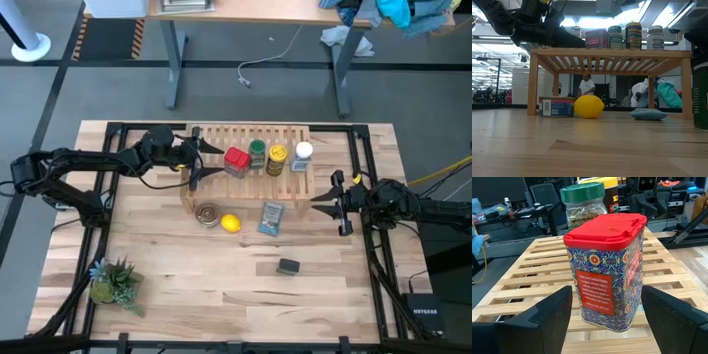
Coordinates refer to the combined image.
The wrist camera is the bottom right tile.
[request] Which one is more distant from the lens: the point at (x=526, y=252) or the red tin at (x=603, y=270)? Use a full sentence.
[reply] In this photo, of the point at (x=526, y=252) and the red tin at (x=603, y=270), the more distant one is the point at (x=526, y=252).
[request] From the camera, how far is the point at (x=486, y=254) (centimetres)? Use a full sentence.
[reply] The camera sees the point at (x=486, y=254) at a depth of 295.6 cm.
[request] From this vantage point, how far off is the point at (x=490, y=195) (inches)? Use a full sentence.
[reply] The point at (x=490, y=195) lies at roughly 103.1 in from the camera.
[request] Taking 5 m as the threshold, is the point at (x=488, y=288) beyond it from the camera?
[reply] Nope
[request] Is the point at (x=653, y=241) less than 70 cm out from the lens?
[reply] Yep
